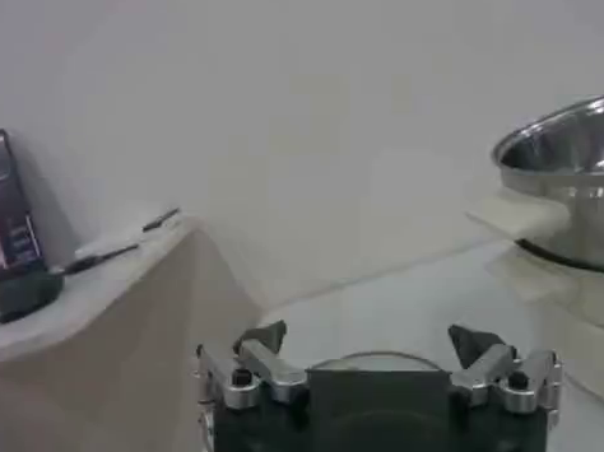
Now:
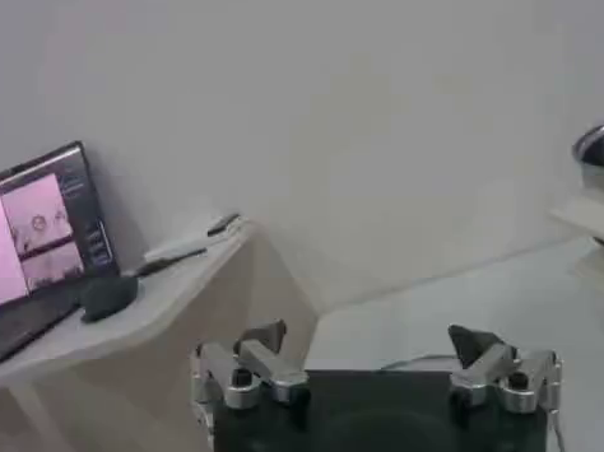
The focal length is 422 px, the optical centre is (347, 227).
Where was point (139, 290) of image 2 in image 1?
[64, 289]
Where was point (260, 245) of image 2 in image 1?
[200, 241]
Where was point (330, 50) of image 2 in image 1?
[272, 45]
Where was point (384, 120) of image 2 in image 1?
[326, 117]
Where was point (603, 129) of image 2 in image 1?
[523, 132]
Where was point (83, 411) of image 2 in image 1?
[8, 419]
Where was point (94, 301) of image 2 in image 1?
[6, 300]
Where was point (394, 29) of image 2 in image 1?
[336, 27]
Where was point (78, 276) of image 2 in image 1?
[2, 274]
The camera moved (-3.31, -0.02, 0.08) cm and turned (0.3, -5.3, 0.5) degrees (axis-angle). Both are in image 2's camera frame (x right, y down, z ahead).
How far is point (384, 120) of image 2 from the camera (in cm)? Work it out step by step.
Match in image 1: (326, 117)
Lens distortion: small
Without the rotation = (326, 117) rotated by (-0.3, 5.3, -0.5) degrees = (364, 119)
Shift in x = 364 - 384 = -20 px
Pixels from centre = 364 - 347 = 17 px
Depth = (focal length * move right - pixels from centre * move ahead) / shift = (422 * (-3.31) - 17 * 0.08) / (-20) = (-1396.82 - 1.36) / (-20) = -1398.18 / (-20) = 69.9 cm
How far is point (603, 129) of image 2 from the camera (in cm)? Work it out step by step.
Match in image 1: (523, 132)
Lens distortion: small
Without the rotation = (523, 132) rotated by (-0.3, 5.3, -0.5) degrees = (570, 128)
Shift in x = 570 - 603 = -33 px
Pixels from centre = 570 - 347 = 223 px
Depth = (focal length * move right - pixels from centre * move ahead) / shift = (422 * (-3.31) - 223 * 0.08) / (-33) = (-1396.82 - 17.84) / (-33) = -1414.66 / (-33) = 42.9 cm
